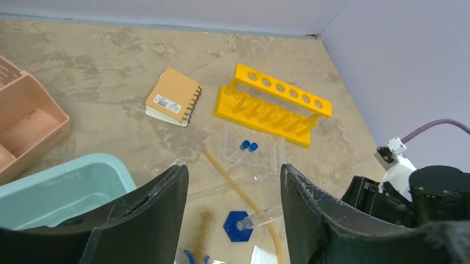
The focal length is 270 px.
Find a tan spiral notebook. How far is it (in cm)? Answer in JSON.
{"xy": [179, 89], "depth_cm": 53.7}
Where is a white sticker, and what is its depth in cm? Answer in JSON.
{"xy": [167, 104], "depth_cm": 51.0}
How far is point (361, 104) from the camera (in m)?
0.810
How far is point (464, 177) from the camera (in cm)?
27.9
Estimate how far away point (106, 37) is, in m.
0.534
